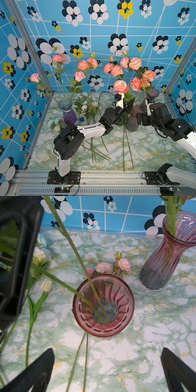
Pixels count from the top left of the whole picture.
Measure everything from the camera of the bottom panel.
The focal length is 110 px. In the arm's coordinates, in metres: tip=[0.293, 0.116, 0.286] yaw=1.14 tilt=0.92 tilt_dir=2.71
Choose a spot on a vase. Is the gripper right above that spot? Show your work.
Vase: at (128, 304)
Going straight down, the gripper lands at: (104, 351)
Offset right in the picture ≈ 0.038 m
Offset up in the picture ≈ 0.065 m
Picture right, in the arm's axes = (cos(yaw), sin(yaw)) = (cos(1.14), sin(1.14)) = (0.418, 0.909)
Picture up, in the arm's axes = (-sin(yaw), cos(yaw)) = (-0.909, 0.418)
Move = offset right × picture right + offset up × picture up = 0.038 × (0.418, 0.909) + 0.065 × (-0.909, 0.418) = (-0.043, 0.062) m
Goal = tip + move = (0.293, 0.116) + (-0.043, 0.062) = (0.250, 0.178) m
Distance to move = √((-0.043)² + 0.062²) = 0.075 m
Lined up (within 0.02 m)? 0.075 ≥ 0.02, so no
